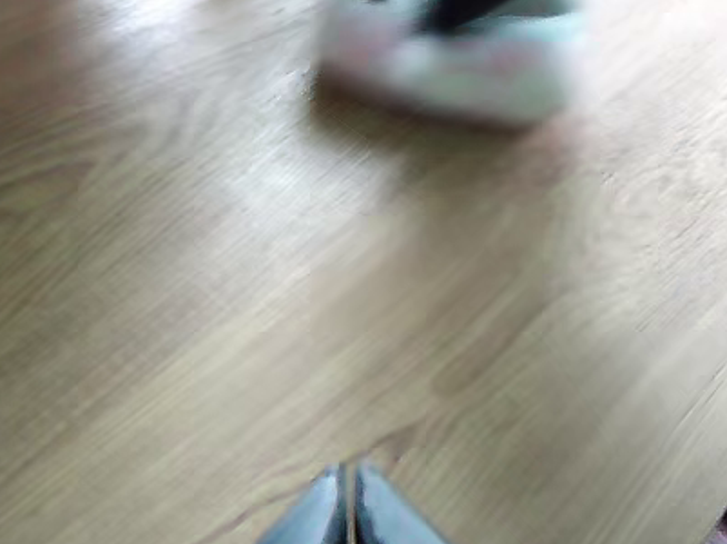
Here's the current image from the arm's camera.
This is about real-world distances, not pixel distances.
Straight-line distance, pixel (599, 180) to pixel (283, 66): 0.163 metres.
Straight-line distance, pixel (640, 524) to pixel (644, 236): 0.139 metres.
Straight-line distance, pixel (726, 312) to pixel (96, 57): 0.310 metres.
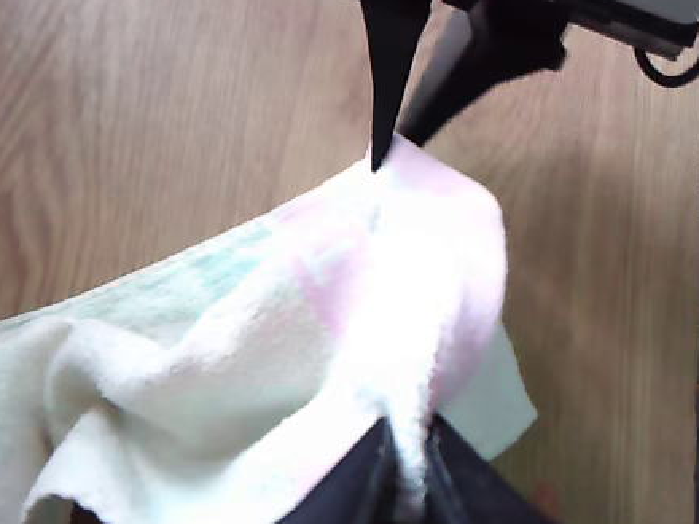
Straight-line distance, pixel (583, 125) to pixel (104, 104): 0.209 metres.
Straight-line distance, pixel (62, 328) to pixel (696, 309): 0.239 metres.
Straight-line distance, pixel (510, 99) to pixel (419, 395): 0.216 metres.
